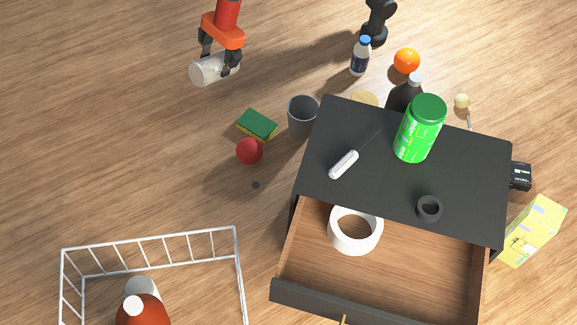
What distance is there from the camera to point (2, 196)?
1343 mm

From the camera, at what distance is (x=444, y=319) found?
1.02 m

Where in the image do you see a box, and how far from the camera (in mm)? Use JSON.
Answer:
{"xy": [531, 230], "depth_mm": 1183}

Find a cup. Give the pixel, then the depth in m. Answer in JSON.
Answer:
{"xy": [301, 111], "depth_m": 1.468}

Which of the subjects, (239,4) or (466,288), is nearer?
(466,288)

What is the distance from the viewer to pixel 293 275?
104.7cm

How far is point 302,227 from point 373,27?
2.520ft

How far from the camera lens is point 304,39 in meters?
1.67

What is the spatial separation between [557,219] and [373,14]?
0.76 m

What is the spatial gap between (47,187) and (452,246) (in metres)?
0.96

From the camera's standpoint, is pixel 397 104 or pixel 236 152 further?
pixel 236 152

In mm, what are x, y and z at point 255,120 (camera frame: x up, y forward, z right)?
(112, 1472, -88)

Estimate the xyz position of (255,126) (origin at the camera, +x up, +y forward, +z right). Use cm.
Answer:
(9.4, 146.1, -8.6)

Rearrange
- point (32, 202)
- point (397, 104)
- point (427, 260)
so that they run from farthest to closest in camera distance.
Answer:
1. point (32, 202)
2. point (397, 104)
3. point (427, 260)

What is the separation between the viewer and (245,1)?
1.73 metres

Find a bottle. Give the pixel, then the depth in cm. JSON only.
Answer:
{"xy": [360, 56], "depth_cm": 153.1}

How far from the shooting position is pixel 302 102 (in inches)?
56.66

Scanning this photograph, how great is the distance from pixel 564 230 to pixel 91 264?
1.14 m

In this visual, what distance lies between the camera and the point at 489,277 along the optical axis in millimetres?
1306

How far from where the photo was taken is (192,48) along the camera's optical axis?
162.1 cm
